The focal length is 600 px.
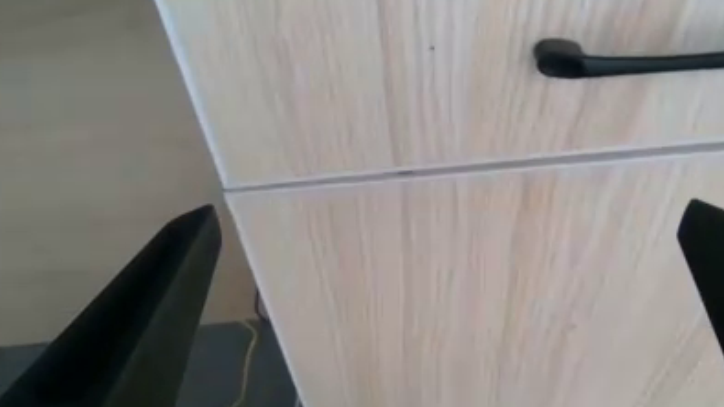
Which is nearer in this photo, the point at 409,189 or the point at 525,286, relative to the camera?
the point at 409,189

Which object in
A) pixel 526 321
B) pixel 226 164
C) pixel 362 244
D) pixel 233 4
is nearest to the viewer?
pixel 233 4

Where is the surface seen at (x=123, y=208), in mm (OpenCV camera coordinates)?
(-372, 10, 978)

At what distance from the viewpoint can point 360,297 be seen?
421 mm

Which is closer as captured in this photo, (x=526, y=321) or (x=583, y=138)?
(x=583, y=138)

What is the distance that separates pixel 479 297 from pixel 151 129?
60.2 centimetres

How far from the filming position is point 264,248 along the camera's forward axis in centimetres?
37.3

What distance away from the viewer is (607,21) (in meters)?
0.275

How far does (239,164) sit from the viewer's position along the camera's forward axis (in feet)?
1.046

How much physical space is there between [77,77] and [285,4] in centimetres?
65.5

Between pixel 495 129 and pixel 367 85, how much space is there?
0.075 meters

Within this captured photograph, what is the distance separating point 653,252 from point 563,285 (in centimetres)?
6.6

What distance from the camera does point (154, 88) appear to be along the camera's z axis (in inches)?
32.80

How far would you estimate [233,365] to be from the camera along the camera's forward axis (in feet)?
3.734

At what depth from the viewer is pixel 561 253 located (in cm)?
40.4

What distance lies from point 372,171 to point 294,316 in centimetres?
14.9

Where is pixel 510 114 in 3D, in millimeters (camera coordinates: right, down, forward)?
(77, -46, 310)

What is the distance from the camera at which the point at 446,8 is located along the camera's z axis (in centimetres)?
26.2

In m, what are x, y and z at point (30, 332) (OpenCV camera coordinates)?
(-0.642, 0.253, 1.201)

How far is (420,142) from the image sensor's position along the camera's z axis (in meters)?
0.318

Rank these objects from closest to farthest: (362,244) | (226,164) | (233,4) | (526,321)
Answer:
1. (233,4)
2. (226,164)
3. (362,244)
4. (526,321)

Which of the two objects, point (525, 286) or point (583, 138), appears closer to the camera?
point (583, 138)

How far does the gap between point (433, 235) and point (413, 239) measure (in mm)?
13
